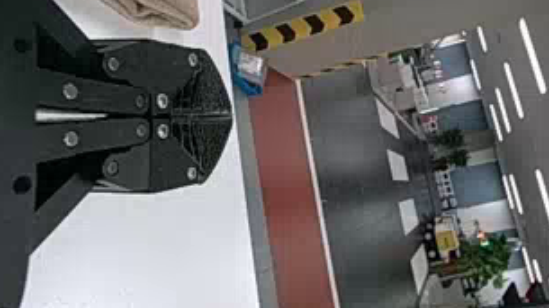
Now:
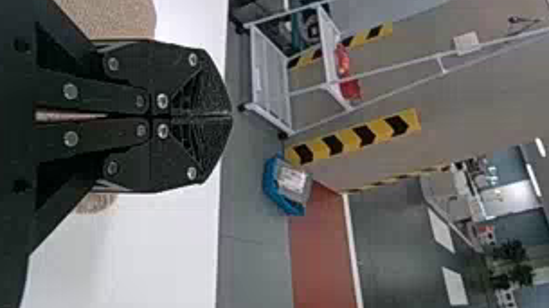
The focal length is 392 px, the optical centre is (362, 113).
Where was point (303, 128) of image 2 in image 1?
[257, 17]
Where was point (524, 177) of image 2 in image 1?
[467, 72]
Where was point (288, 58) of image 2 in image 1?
out of view
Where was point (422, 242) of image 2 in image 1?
[369, 126]
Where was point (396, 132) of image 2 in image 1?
[343, 21]
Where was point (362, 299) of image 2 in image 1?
[316, 174]
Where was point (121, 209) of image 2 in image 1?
[184, 37]
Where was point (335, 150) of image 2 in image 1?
[288, 37]
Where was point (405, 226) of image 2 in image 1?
[354, 112]
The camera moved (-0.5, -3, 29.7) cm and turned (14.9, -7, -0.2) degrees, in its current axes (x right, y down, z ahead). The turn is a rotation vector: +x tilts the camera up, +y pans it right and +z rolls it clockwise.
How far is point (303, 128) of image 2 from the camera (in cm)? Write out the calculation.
Match in image 1: (257, 17)
Lens distortion: small
Without the rotation = (257, 17) rotated by (-14.9, 7, 0.2) degrees = (310, 122)
Parallax in x = 310 - 303 = 7 px, too small to triangulate
Depth by eye ≈ 226.8 cm
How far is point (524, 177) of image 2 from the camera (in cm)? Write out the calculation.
Match in image 1: (467, 72)
Lens distortion: small
Without the rotation = (467, 72) rotated by (-14.9, 7, 0.2) degrees = (521, 176)
Parallax in x = 521 - 524 = -3 px, too small to triangulate
Depth by eye ≈ 1316.8 cm
